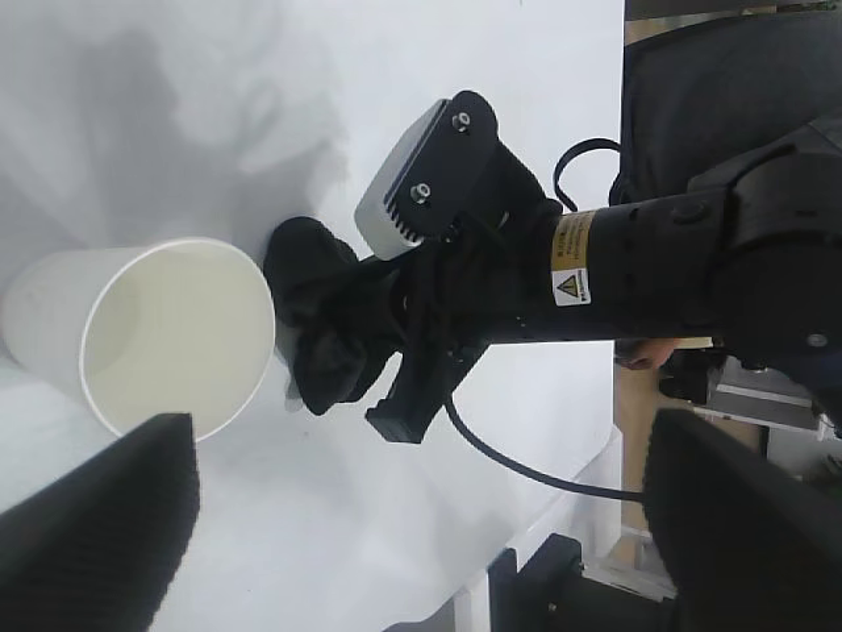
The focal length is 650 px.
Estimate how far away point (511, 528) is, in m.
0.642
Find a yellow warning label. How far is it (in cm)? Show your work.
Position in the image: (574, 224)
Endpoints: (554, 238), (587, 243)
Apparent size = √((587 − 554)² + (243 − 238)²) = 33 px
Actual size ≈ 1.3 cm
Distance from the camera = focal length × actual size / apparent size = 650 × 1.3 / 33 = 25.6 cm
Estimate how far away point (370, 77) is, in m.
0.393
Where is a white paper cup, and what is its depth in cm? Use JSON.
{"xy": [145, 332], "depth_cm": 27.9}
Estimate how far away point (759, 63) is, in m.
0.801
